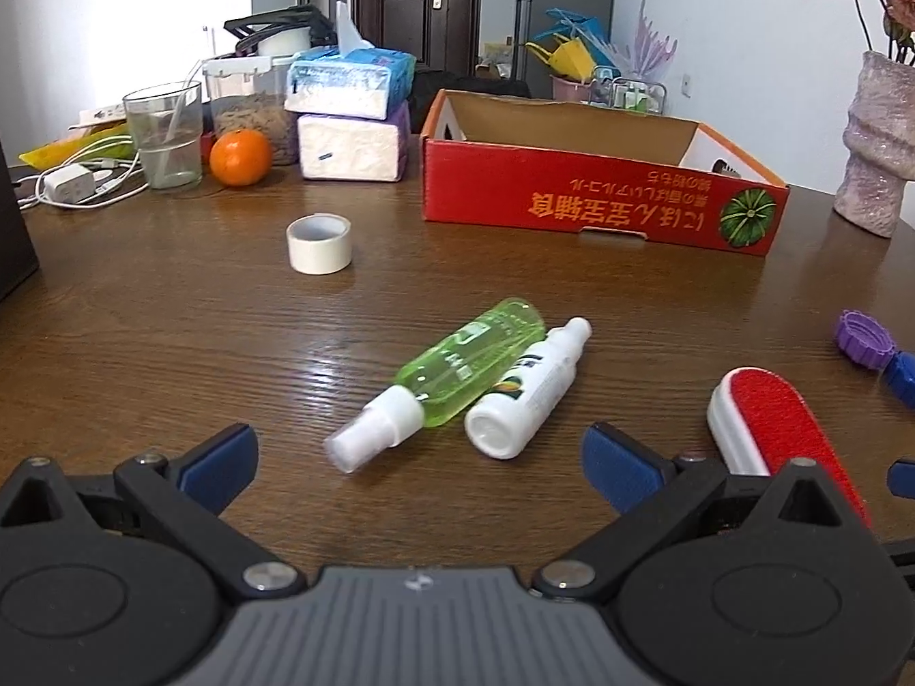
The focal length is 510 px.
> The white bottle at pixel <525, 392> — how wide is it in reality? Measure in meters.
0.027 m
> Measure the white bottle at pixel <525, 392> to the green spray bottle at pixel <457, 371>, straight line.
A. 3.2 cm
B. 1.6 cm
A
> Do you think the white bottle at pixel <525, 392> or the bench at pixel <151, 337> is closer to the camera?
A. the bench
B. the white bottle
B
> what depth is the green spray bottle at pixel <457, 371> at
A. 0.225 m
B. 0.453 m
A
